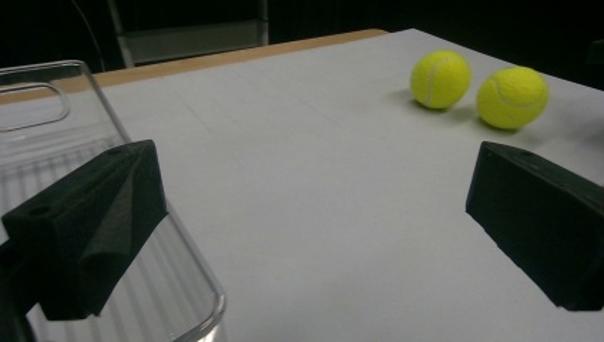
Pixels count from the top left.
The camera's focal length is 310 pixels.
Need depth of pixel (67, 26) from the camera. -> Around 123.6 centimeters.
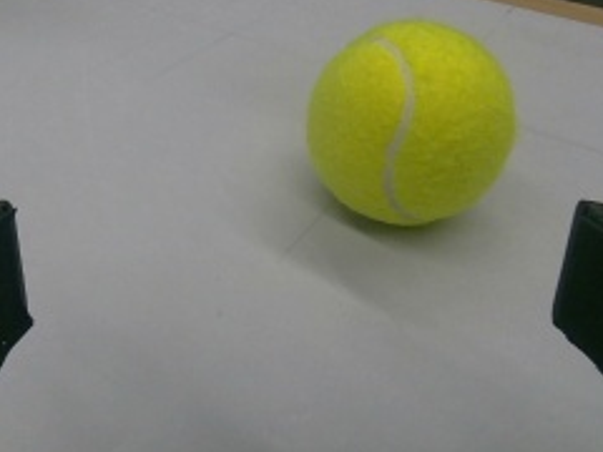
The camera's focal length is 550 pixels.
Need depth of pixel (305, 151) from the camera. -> Around 22.6 centimeters.
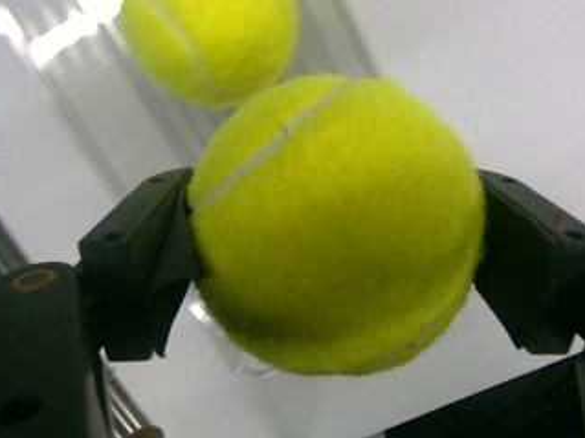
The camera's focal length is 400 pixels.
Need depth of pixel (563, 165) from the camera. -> Around 20.7 centimeters.
